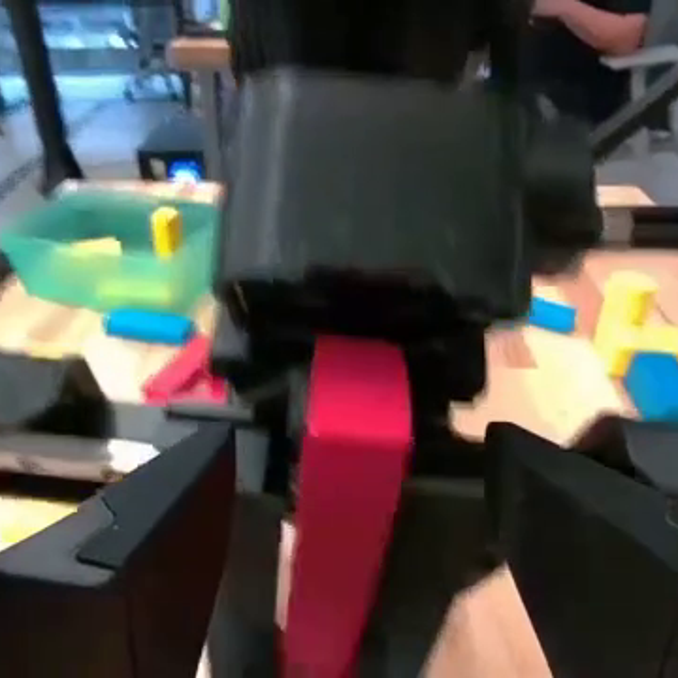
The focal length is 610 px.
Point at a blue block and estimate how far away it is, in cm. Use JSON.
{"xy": [661, 387], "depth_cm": 41.0}
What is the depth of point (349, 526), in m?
0.094
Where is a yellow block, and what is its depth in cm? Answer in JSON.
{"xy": [166, 219], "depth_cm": 53.2}
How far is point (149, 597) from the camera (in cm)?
6.4
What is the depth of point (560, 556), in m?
0.080
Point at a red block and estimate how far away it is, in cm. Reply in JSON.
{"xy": [355, 451], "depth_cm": 8.7}
